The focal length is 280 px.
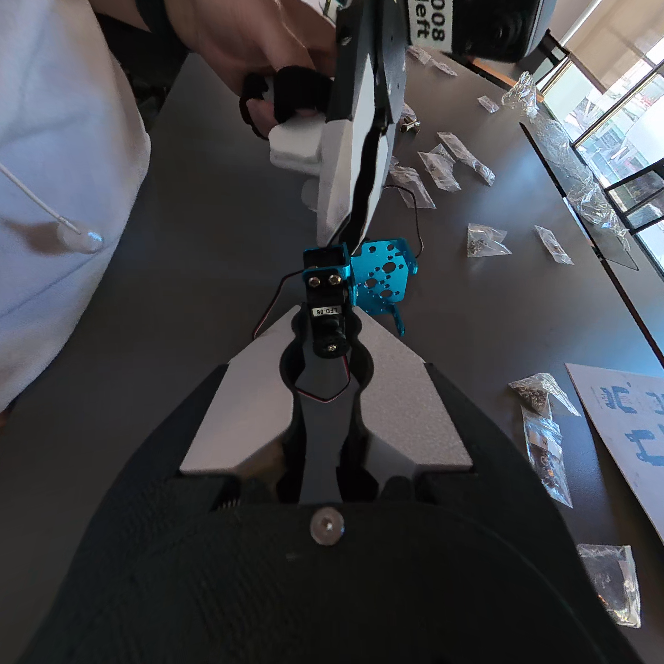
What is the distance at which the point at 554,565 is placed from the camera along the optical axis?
1.91 inches

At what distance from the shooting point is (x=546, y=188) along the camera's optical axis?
475 millimetres

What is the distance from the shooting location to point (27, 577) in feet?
0.324

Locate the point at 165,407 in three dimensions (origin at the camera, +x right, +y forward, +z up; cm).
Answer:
(-8.2, 13.7, -3.7)

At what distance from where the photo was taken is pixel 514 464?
64mm

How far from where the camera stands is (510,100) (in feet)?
1.965

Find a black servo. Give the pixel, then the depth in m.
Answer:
(325, 287), 0.141 m

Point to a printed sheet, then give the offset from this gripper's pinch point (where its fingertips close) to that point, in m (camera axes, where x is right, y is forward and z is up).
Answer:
(628, 431), offset (0.276, 0.104, -0.105)

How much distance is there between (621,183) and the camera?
6.713ft

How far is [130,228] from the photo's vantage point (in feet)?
0.564

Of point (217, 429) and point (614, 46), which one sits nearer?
point (217, 429)

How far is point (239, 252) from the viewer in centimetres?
19.4

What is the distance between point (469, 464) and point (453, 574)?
0.081 feet

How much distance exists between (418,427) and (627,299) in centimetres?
52.2

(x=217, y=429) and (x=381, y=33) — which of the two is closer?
(x=217, y=429)

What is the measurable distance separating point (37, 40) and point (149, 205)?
0.077 metres

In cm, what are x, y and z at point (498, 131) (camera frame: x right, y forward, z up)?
(30.9, 51.7, 37.3)

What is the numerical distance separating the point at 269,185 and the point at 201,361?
0.162 metres

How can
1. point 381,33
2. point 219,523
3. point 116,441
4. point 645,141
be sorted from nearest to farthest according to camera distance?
1. point 219,523
2. point 116,441
3. point 381,33
4. point 645,141
